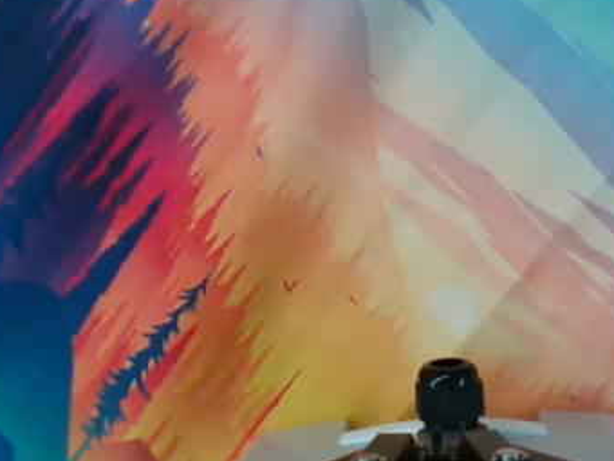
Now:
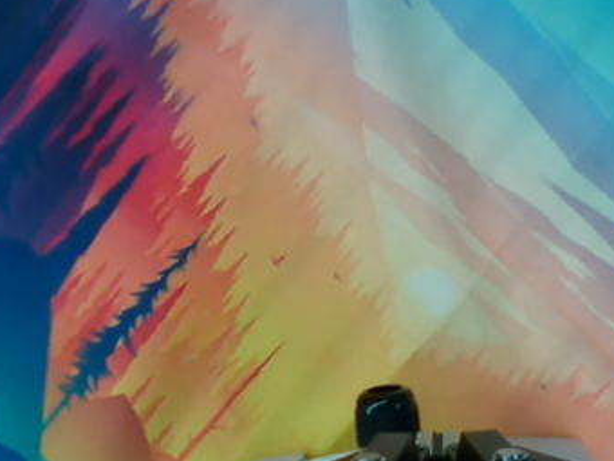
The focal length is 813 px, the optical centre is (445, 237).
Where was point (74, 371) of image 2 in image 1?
[95, 412]
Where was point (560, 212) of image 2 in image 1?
[589, 228]
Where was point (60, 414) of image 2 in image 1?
[83, 455]
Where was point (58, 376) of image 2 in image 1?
[81, 417]
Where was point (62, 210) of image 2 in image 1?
[78, 248]
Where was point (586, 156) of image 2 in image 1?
[613, 170]
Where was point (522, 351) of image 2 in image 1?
[554, 369]
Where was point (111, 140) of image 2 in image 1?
[125, 174]
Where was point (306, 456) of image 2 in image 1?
out of view
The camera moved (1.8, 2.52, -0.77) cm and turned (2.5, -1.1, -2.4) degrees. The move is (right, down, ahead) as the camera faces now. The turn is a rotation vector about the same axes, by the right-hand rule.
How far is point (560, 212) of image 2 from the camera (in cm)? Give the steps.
Match in image 1: (589, 228)
Lens distortion: small
Without the rotation = (589, 228) rotated by (-2.5, 1.1, 2.4) degrees = (605, 270)
Shift in y = 270 - 212 = 58 px
Pixels from centre = 270 - 237 = 33 px
Depth = (focal length · move down - pixels from centre · move ahead) / shift = (813 · 2.52 - 33 · (-0.77)) / 58 = (2048.76 - (-25.41)) / 58 = 2074.17 / 58 = 35.8 cm
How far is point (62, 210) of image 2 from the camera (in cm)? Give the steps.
Match in image 1: (78, 248)
Lens distortion: small
Without the rotation = (78, 248) rotated by (-2.5, 1.1, 2.4) degrees = (95, 268)
Shift in y = 268 - 210 = 58 px
Pixels from centre = 268 - 237 = 31 px
Depth = (focal length · move down - pixels from centre · move ahead) / shift = (813 · 2.52 - 31 · (-0.77)) / 58 = (2048.76 - (-23.87)) / 58 = 2072.63 / 58 = 35.7 cm
